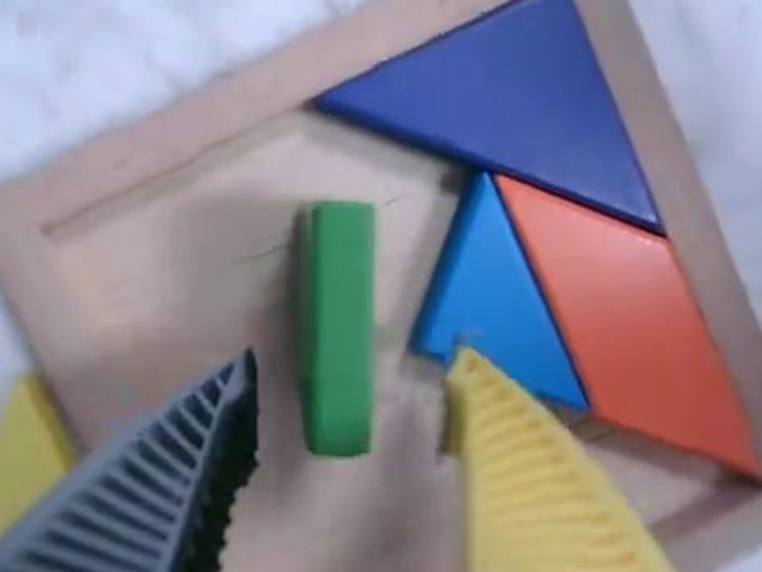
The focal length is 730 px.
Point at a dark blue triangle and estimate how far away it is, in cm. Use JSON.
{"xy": [497, 95], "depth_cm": 12.6}
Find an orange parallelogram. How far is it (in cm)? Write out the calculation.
Pixel: (636, 337)
Edges: (569, 352), (694, 300)
Size in pixels = √((694 - 569)² + (352 - 300)²) = 135 px
Physical size ≈ 2.4 cm
Distance = focal length · physical size / size in pixels = 730 · 2.4 / 135 = 13.0 cm
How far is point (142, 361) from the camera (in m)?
0.133
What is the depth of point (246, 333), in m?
0.134
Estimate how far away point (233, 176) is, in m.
0.131
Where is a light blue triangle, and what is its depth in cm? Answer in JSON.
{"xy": [489, 299], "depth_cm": 12.8}
